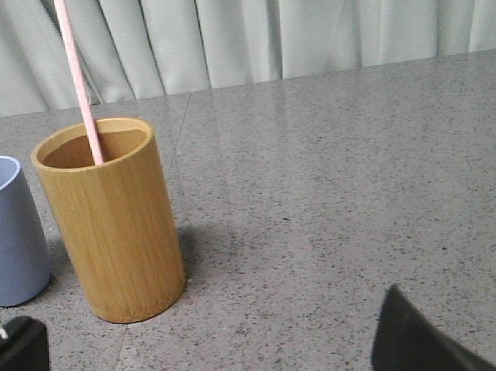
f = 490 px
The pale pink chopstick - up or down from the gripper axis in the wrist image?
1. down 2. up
2.
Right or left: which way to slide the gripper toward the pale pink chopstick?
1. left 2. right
1.
